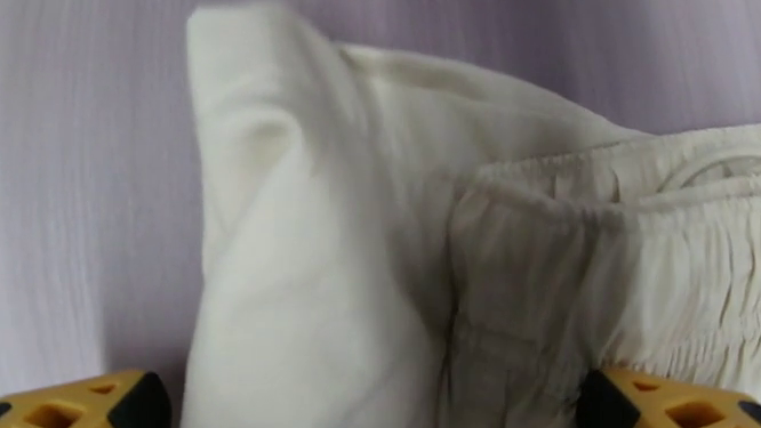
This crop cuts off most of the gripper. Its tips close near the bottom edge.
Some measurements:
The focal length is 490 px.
From the tips of the fingers, how far forward along the approach axis is the beige garment at pixel <435, 240>? Reply in plain English.
Counting only the direction the gripper points, the beige garment at pixel <435, 240> is ahead of the jaw tips by 0.035 meters.
right of the claw: the beige garment at pixel <435, 240>? (yes/no)
yes
how far forward must the claw go to be level with the drawstring
Reply in plain English.
The gripper's remaining advance to be level with the drawstring is 0.049 meters.
Relative to my gripper, is the drawstring on the left or the right? Reply in plain English.
With the gripper as reference, the drawstring sits to the right.
My hand camera: how far up or down to the drawstring from my aim? Reply in plain English.
From the hand camera's perspective, the drawstring is offset from the gripper centerline by 0.026 meters up.
Tell me whether the beige garment at pixel <435, 240> is above or below the gripper axis in the wrist view, and how far. Reply in plain English.
From the hand camera's perspective, the beige garment at pixel <435, 240> is offset from the gripper centerline by 0.019 meters up.
